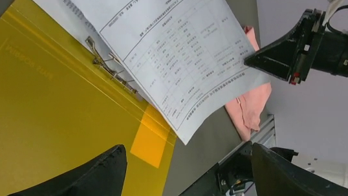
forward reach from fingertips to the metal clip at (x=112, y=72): 19.5 cm.
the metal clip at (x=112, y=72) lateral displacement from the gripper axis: 10.6 cm to the left.
